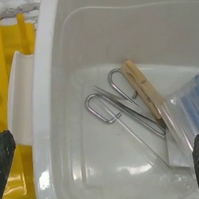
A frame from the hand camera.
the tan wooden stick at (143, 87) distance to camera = 0.411 m
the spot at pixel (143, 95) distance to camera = 0.417 m
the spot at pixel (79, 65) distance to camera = 0.428 m
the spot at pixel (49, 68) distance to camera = 0.237 m
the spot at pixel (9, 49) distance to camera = 0.413 m
